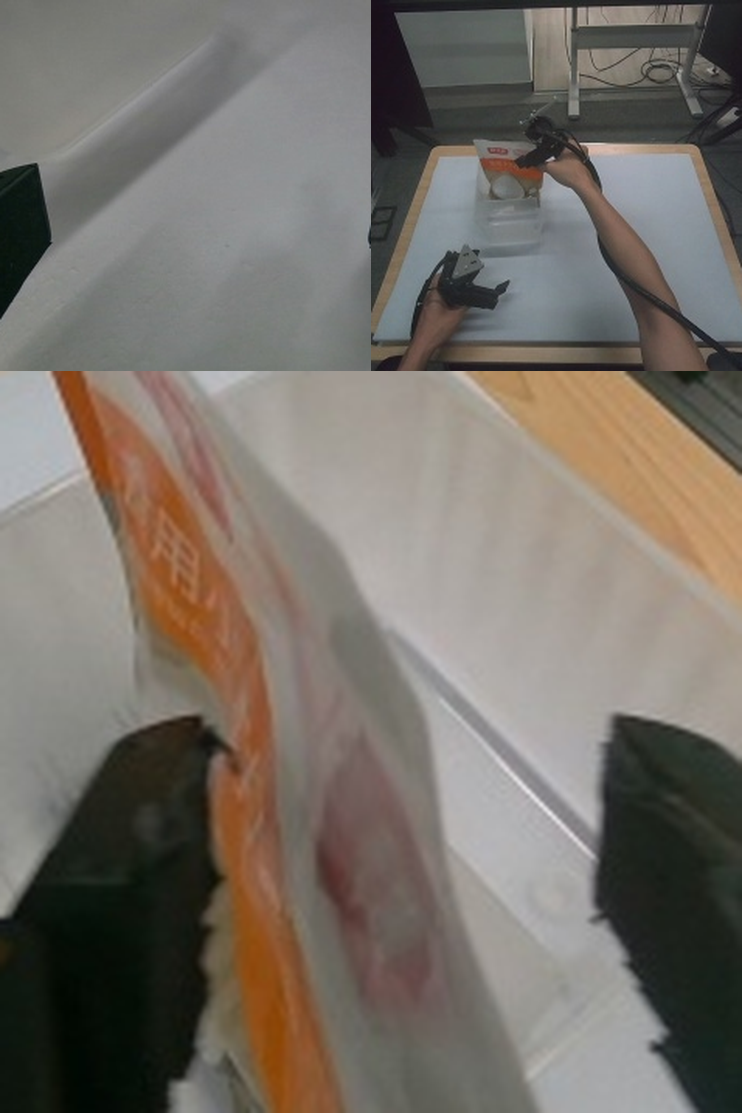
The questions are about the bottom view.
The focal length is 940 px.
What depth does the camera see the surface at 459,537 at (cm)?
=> About 23.3 cm.
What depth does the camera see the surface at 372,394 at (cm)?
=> About 22.0 cm.
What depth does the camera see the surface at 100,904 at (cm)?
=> About 7.0 cm.
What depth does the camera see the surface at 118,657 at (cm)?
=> About 23.3 cm.
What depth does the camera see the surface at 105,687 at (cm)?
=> About 23.7 cm.
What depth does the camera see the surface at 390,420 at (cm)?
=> About 22.4 cm.
